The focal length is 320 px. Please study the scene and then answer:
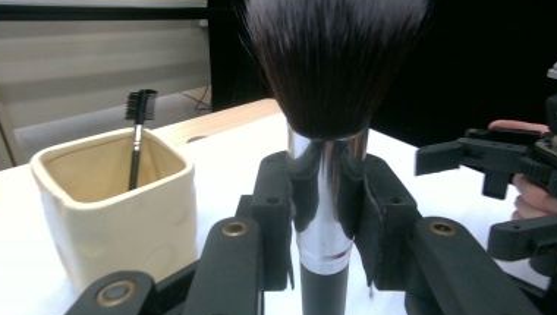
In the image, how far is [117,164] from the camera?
253 mm

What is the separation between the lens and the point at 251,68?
1450 mm

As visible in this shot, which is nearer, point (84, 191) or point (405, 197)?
point (405, 197)

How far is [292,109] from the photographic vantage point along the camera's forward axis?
3.04 inches

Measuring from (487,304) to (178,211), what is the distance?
19.5cm

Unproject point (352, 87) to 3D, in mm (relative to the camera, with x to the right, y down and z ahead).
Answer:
(16, -16, 70)

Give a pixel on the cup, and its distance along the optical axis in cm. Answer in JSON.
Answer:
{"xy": [116, 202], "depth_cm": 17.8}

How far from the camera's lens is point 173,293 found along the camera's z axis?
0.218 feet

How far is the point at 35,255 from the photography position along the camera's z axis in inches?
10.60

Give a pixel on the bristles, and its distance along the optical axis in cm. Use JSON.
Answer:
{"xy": [334, 63], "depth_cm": 6.7}

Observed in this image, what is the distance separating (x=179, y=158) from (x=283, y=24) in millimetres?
180

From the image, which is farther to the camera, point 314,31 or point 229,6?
point 229,6

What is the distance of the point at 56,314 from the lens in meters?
0.230

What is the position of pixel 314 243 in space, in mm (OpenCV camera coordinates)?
(11, 26, 94)

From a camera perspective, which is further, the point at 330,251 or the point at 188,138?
the point at 188,138

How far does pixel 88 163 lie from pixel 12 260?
0.370 ft

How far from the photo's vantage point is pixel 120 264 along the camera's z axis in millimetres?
199

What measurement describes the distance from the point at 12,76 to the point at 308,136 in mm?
1480

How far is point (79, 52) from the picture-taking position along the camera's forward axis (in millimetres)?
1290
